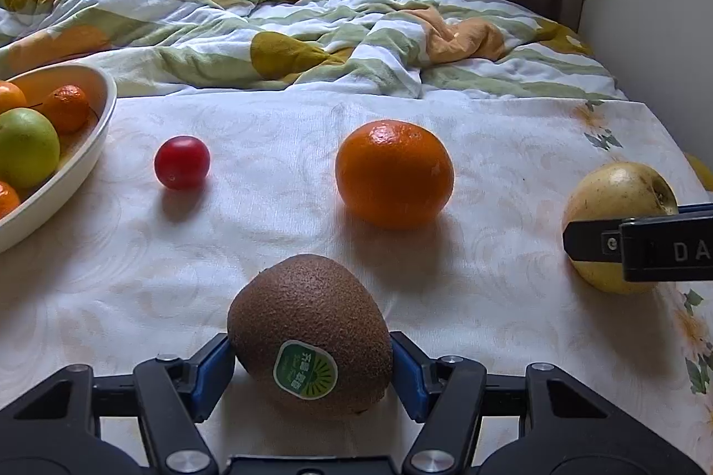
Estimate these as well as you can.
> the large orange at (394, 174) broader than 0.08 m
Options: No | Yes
No
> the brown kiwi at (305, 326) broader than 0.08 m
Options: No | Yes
No
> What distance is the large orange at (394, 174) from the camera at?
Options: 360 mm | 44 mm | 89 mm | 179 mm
179 mm
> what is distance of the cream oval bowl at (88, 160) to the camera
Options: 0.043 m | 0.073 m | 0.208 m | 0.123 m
0.208 m
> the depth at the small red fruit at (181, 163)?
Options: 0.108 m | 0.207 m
0.207 m
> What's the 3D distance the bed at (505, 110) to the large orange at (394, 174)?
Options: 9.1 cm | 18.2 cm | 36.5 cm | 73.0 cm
18.2 cm
